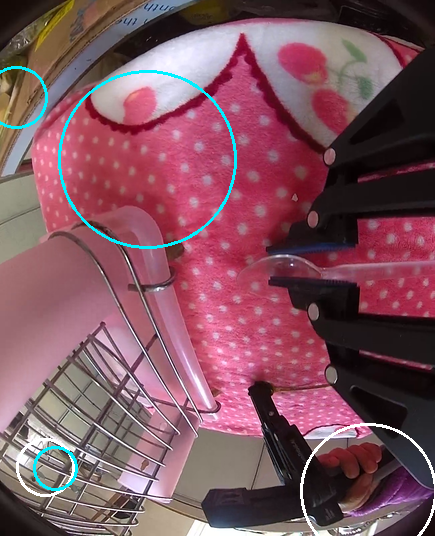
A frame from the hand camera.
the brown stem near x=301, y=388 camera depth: 7 inches
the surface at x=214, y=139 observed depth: 4 inches
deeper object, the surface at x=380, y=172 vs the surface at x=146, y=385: the surface at x=146, y=385
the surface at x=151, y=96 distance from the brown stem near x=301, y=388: 11 inches
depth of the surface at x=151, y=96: 4 inches
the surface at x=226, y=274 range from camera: 6 inches
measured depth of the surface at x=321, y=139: 3 inches
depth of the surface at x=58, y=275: 3 inches
